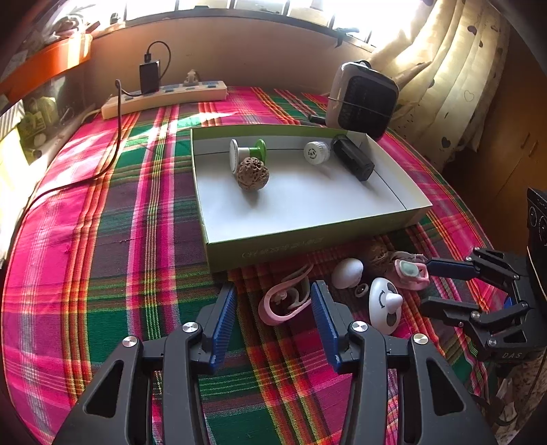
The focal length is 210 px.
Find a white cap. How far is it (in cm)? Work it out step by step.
Pixel: (316, 153)
Opposite edges: (303, 153), (330, 153)
Span in the image = 330 − 303 = 27 px
Real span ≈ 3.1 cm
Depth = focal length × real span / span in the image = 210 × 3.1 / 27 = 24.1 cm
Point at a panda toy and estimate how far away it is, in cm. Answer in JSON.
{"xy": [385, 305], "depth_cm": 12.3}
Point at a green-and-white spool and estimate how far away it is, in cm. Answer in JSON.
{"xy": [248, 152], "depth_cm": 18.8}
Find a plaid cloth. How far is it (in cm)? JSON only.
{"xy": [103, 257], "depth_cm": 12.5}
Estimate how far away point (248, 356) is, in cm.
11.1
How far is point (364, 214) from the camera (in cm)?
20.6
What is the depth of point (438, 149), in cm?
65.9
